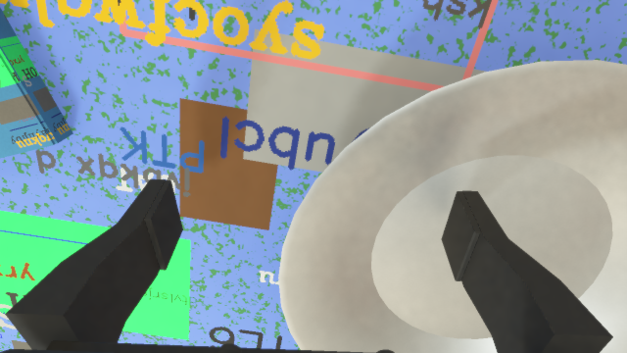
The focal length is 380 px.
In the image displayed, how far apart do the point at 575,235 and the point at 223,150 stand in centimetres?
14.5

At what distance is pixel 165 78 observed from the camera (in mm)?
135

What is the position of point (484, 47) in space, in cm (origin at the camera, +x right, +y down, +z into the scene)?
(5.7, -4.3, 12.7)

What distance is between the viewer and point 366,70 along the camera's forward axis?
0.431 ft

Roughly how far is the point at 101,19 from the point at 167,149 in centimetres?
4.9

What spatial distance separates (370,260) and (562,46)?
0.344 ft

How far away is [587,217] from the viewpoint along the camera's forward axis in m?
0.151

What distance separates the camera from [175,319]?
0.632 feet

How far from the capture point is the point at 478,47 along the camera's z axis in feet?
0.416

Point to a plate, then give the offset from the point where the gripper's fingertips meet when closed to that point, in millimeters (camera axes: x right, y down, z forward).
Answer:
(407, 186), offset (36, -9, 7)

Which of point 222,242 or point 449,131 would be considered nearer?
point 449,131

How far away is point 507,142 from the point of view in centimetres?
13.5

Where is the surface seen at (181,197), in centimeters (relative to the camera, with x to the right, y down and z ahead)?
(-5.5, 0.9, 15.8)

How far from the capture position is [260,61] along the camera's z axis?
0.131 metres

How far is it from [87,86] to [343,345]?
0.487 ft

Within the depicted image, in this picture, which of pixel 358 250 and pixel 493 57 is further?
pixel 358 250

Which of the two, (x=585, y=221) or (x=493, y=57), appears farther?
(x=585, y=221)

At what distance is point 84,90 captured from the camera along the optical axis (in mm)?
139
